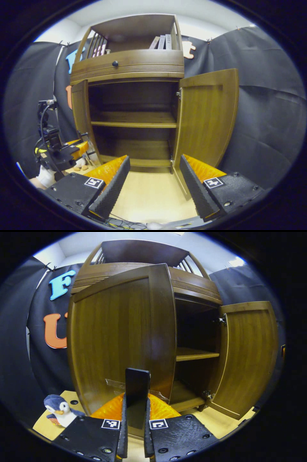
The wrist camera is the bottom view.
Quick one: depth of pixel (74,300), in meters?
Somewhere near 0.183 m.
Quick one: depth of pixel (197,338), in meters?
Somewhere near 0.495 m.
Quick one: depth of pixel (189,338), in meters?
Somewhere near 0.563 m.
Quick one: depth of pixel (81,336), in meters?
Somewhere near 0.193 m.
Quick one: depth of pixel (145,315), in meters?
Somewhere near 0.148 m.
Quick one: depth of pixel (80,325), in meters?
Somewhere near 0.191 m.
